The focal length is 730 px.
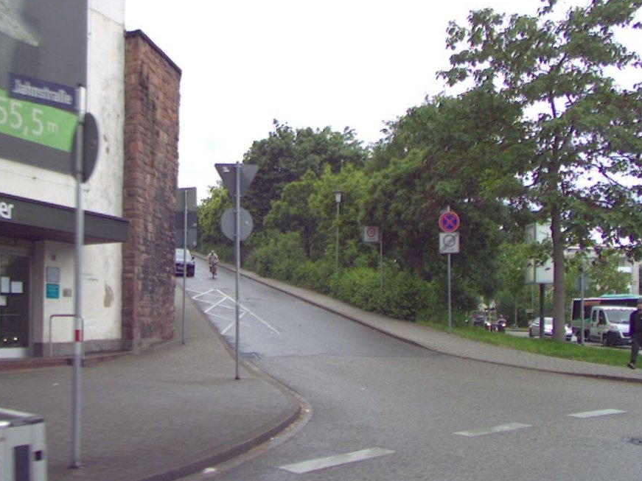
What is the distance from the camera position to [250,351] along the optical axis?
17999 mm

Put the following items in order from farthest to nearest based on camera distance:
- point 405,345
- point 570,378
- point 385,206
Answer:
point 385,206 > point 405,345 > point 570,378

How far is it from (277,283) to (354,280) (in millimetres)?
8991

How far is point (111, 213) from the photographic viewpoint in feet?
54.3

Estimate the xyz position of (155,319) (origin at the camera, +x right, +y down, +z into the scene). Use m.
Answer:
(-4.12, 1.87, 17.89)

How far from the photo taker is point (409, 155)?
2963cm

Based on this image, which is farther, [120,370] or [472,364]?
[472,364]

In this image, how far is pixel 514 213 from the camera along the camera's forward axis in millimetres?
38008

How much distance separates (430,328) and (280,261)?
22470 mm

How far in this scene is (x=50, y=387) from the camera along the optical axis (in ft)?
33.2

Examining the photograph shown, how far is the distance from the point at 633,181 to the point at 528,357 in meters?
9.56

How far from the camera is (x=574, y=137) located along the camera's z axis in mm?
21939

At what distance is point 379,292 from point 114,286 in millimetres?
14474

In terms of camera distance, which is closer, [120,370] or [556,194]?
[120,370]

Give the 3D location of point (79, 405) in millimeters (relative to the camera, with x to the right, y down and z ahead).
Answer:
(-2988, 1979, 8691)

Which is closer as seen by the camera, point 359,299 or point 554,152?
point 554,152

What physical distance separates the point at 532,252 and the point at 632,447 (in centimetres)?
2213

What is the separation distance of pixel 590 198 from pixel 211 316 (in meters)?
11.9

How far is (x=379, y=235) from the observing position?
28.9 metres

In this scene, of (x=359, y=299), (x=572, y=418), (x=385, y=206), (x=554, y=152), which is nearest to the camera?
(x=572, y=418)

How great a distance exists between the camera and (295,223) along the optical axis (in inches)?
1672

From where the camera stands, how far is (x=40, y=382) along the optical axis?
35.4 feet

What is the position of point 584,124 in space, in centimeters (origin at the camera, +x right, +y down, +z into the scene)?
(700, -300, 2222)
